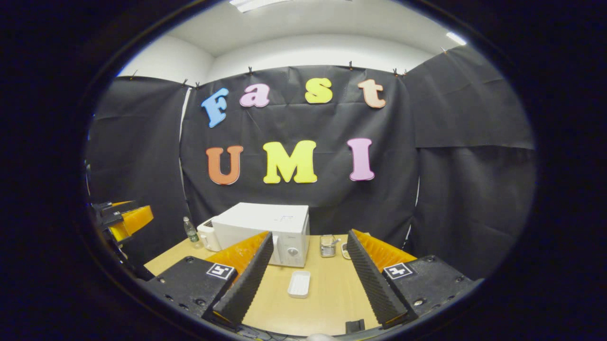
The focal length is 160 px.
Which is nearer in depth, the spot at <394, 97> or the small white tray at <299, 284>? small white tray at <299, 284>
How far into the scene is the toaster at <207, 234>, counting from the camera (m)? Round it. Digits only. 0.58
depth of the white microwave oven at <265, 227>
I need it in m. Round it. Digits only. 0.55
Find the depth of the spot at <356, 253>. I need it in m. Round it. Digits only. 0.11
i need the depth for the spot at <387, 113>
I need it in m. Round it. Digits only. 0.85
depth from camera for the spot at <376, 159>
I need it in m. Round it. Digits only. 0.92
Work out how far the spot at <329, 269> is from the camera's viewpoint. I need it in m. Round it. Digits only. 0.56
